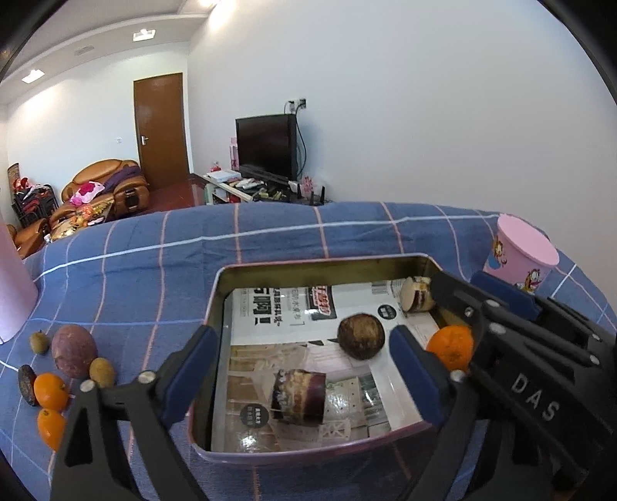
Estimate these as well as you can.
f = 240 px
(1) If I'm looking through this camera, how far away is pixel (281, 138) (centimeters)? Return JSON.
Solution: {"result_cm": 137.3}
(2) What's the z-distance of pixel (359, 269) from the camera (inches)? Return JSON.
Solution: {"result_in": 8.7}
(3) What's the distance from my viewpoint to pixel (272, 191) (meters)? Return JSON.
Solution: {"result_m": 1.442}
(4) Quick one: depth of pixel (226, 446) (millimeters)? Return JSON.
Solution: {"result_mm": 109}
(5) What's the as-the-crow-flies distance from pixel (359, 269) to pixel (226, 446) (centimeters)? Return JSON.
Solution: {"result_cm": 18.6}
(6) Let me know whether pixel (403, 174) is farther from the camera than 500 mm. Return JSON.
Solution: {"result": true}
